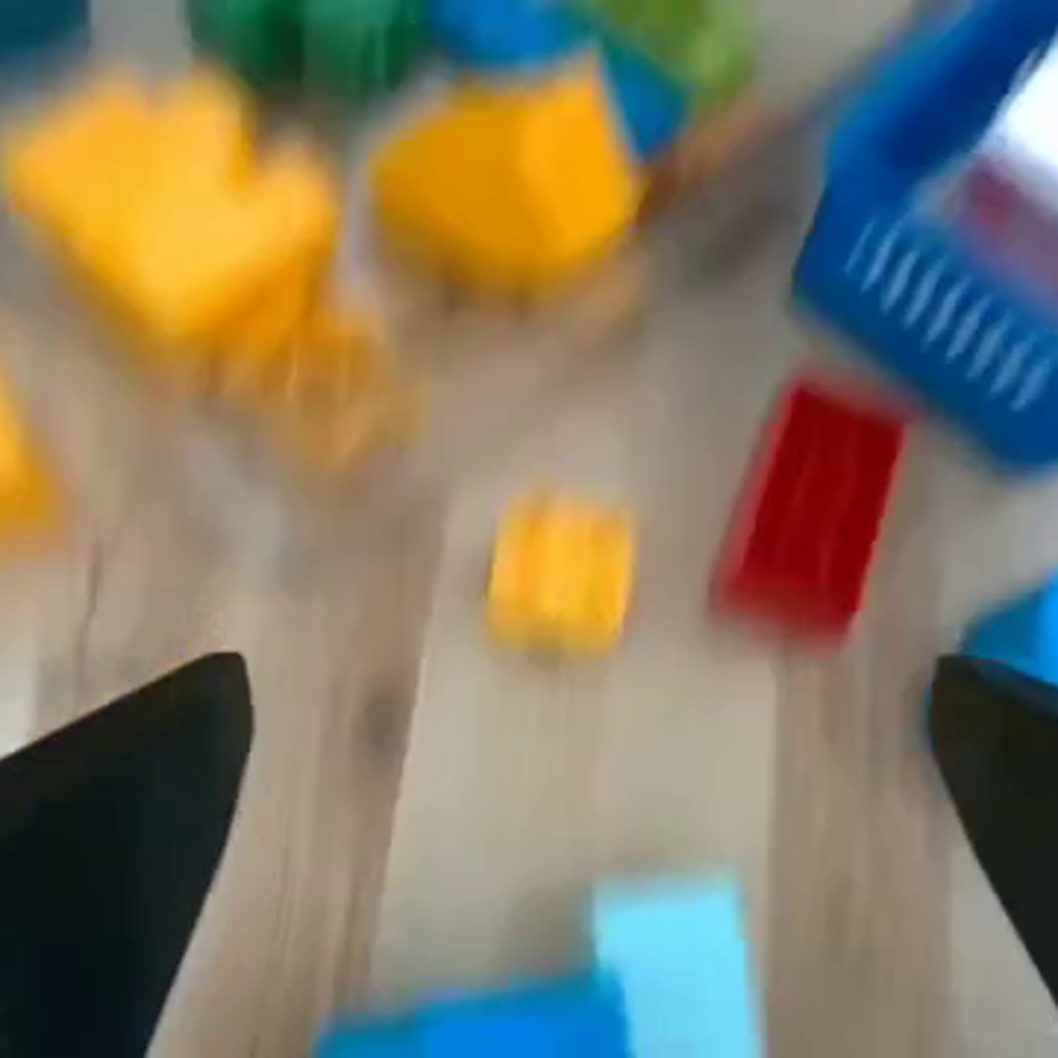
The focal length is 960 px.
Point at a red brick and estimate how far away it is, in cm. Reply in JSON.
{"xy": [812, 506], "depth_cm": 23.9}
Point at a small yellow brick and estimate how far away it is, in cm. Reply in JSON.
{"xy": [556, 568], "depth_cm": 22.0}
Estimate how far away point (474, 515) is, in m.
0.243
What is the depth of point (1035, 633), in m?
0.224
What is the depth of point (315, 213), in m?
0.232
